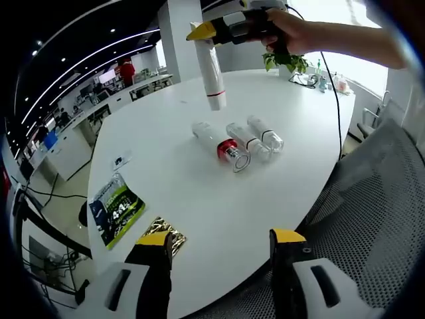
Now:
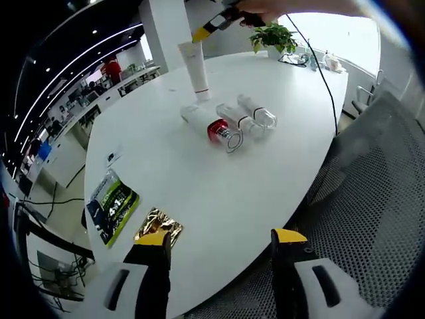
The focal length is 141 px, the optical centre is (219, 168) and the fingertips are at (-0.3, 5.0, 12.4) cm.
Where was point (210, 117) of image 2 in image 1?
[220, 135]
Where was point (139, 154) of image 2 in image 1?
[147, 163]
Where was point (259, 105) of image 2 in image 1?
[268, 127]
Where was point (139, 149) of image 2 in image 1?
[148, 158]
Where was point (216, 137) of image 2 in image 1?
[224, 156]
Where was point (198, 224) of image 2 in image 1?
[201, 237]
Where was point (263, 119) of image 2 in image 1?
[270, 142]
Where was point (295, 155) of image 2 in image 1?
[298, 178]
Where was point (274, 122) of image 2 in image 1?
[281, 146]
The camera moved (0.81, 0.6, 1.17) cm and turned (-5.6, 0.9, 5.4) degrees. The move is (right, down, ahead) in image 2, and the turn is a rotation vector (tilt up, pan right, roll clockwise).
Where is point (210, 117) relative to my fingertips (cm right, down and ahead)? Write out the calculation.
Same point in image 1: (220, 135)
Lens distortion: small
Corrected for the turn = (220, 135) rotated by (5.6, -0.9, -5.4) degrees = (214, 120)
Parallax in x = 214 - 210 = 4 px, too small to triangulate
Depth ~ 24.4 cm
Right of the camera ~ -1.7 cm
Down from the camera ~ -9.3 cm
From the fingertips = (right, down, depth) - fingertips = (-1.7, -9.3, 24.4) - (-0.3, 5.0, 12.4) = (-1.4, -14.3, 12.0) cm
Between the fingers? no
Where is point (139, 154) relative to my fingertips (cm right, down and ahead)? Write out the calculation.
Same point in image 1: (147, 163)
Lens distortion: too large to triangulate
Depth ~ 27.6 cm
Right of the camera ~ -17.9 cm
Down from the camera ~ -3.1 cm
From the fingertips = (right, down, depth) - fingertips = (-17.9, -3.1, 27.6) - (-0.3, 5.0, 12.4) = (-17.6, -8.1, 15.2) cm
Between the fingers? no
